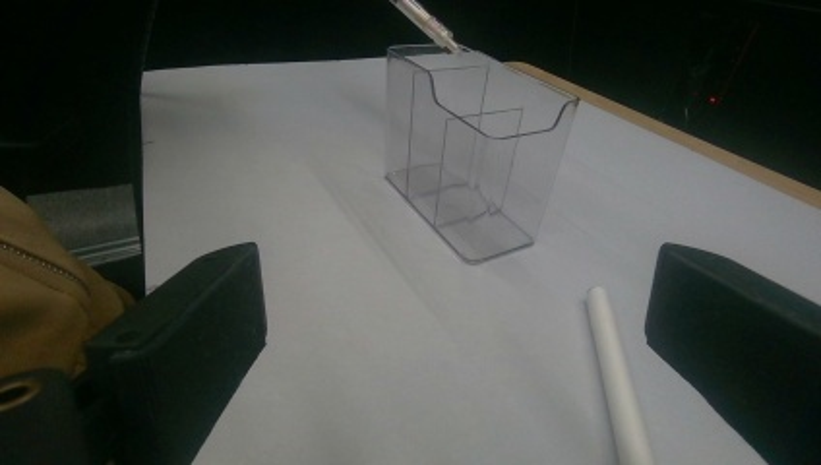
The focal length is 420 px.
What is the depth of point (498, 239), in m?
0.269
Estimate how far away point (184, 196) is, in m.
0.303
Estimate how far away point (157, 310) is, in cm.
6.0
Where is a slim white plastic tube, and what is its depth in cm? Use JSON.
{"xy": [628, 427], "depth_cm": 17.7}
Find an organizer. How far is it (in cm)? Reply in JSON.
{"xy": [471, 198], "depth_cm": 24.2}
